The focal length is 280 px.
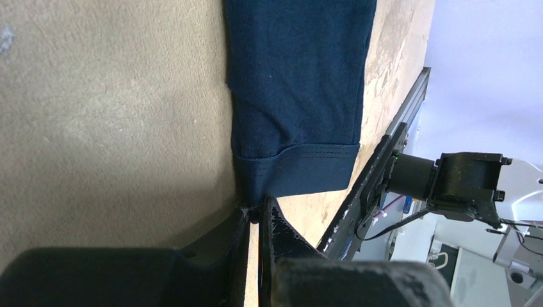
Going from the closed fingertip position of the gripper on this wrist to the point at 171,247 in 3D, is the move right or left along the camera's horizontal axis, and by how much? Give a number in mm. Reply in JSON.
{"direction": "left", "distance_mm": 36}

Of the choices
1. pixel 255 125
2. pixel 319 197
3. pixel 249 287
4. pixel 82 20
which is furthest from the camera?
pixel 319 197

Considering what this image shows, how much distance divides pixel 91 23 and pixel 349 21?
10.6 cm

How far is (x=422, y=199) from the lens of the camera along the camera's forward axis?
0.394 metres

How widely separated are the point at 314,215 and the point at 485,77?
514 mm

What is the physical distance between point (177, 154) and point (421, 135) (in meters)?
0.704

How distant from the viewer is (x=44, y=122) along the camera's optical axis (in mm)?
69

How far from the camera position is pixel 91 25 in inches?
2.83

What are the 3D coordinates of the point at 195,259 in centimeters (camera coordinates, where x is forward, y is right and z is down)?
(7.0, -2.0, 2.6)

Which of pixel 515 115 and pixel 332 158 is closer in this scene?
pixel 332 158

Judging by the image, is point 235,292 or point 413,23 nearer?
point 235,292

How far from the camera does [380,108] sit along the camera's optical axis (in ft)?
1.157

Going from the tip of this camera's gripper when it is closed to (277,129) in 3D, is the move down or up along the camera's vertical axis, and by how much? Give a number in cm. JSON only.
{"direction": "up", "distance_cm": 3.7}

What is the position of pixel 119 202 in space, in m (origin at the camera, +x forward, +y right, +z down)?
(0.091, -0.052, 0.015)

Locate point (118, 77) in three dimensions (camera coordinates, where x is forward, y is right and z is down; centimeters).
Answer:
(8.0, -4.6, -2.3)

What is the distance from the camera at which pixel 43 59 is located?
0.065m

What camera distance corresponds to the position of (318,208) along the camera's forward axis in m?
0.254

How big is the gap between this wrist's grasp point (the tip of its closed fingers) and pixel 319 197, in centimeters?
10.9

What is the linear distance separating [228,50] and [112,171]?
0.064 metres

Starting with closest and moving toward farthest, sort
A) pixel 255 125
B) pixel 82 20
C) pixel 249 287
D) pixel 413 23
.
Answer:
1. pixel 82 20
2. pixel 255 125
3. pixel 249 287
4. pixel 413 23

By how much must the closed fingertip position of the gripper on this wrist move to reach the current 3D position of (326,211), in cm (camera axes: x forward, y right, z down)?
(12.7, 5.9, 3.0)

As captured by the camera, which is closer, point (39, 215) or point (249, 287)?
point (39, 215)

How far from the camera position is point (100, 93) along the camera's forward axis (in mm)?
78

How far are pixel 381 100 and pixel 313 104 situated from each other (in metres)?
0.244

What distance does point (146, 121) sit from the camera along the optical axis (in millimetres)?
92

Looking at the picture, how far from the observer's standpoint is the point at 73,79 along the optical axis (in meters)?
0.072

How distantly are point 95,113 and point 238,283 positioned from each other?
7.4 cm
